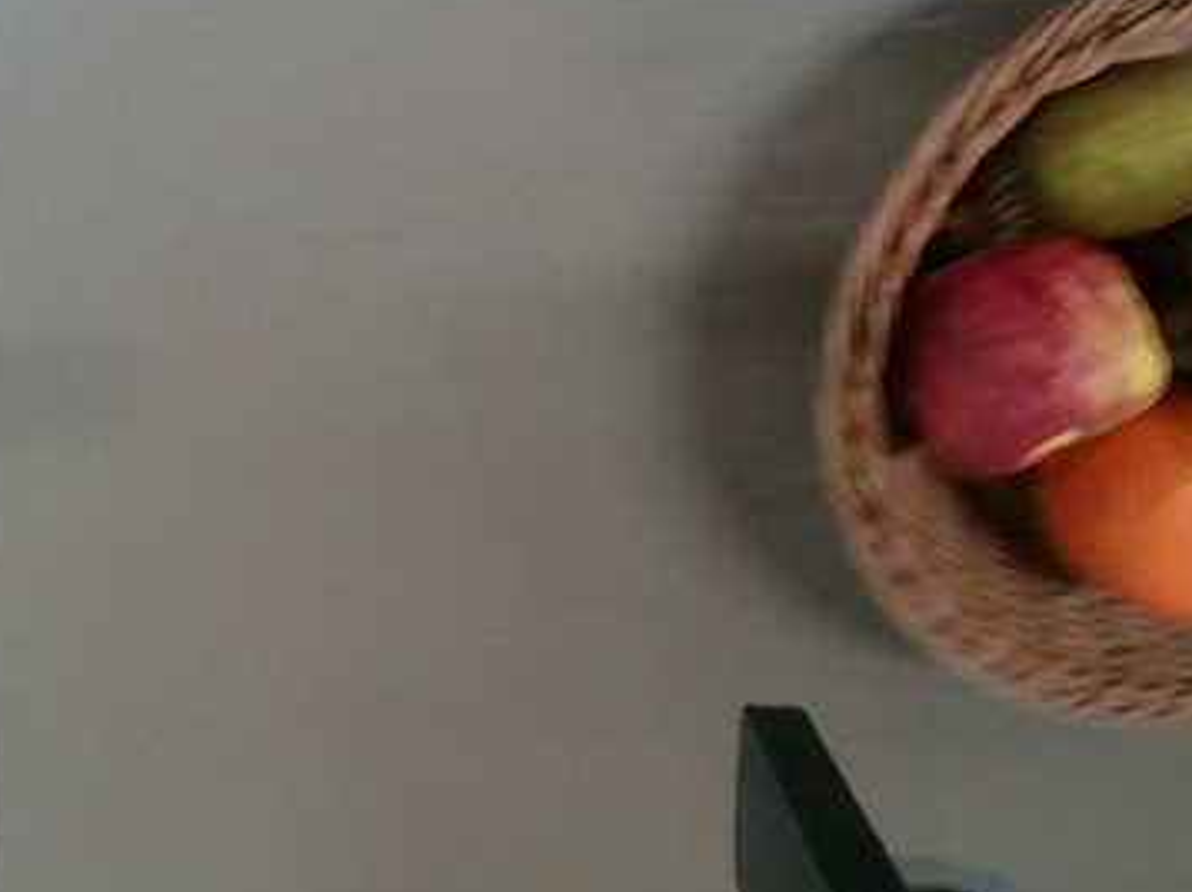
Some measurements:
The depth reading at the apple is 13.9in.
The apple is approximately 2.8in in width.
